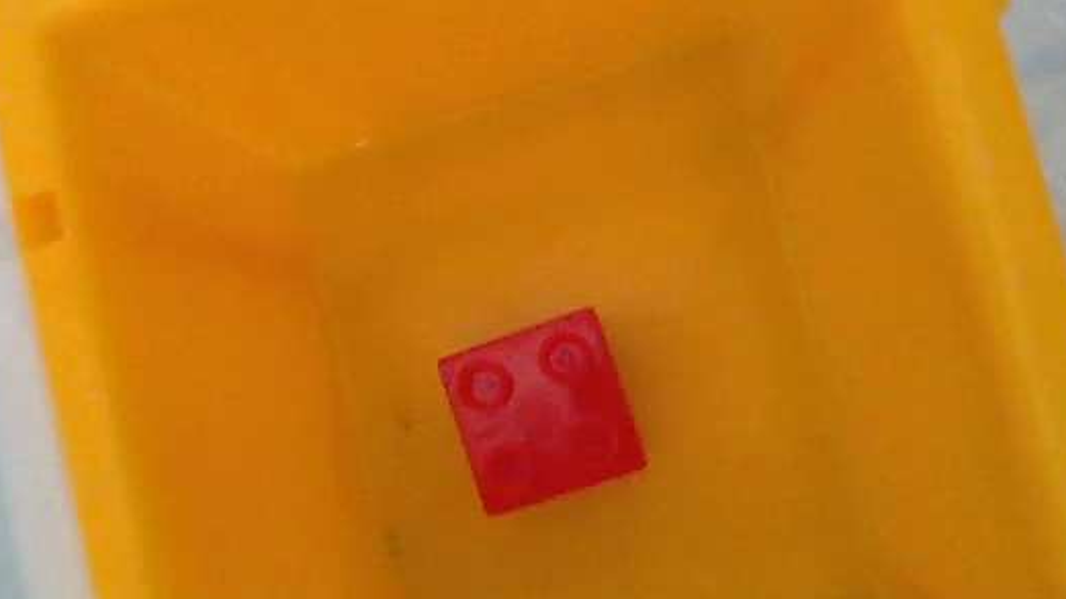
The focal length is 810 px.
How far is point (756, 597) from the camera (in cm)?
16.1
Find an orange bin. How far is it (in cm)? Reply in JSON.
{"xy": [176, 133], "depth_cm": 12.8}
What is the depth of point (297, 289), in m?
0.165
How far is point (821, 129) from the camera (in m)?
0.124
